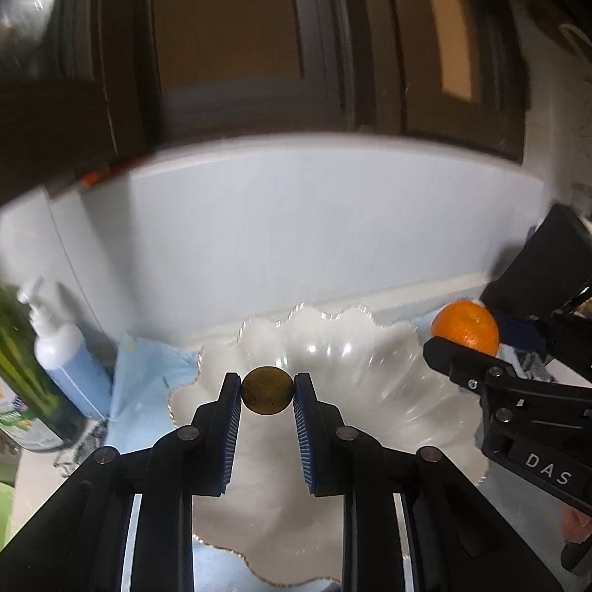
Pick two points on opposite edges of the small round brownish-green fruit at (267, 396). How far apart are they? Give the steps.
True size ≈ 2.1 cm
Edges: (267, 366), (267, 415)
Size in the image = 415 - 366 = 49 px
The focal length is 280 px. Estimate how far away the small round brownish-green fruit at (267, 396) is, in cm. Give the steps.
Depth = focal length × true size / size in the image = 280 × 2.1 / 49 = 12.0 cm
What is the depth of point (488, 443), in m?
0.071
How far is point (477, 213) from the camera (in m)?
0.313
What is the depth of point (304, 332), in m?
0.323
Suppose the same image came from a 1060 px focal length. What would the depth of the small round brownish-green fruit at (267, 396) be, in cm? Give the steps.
Depth = focal length × true size / size in the image = 1060 × 2.1 / 49 = 45.4 cm
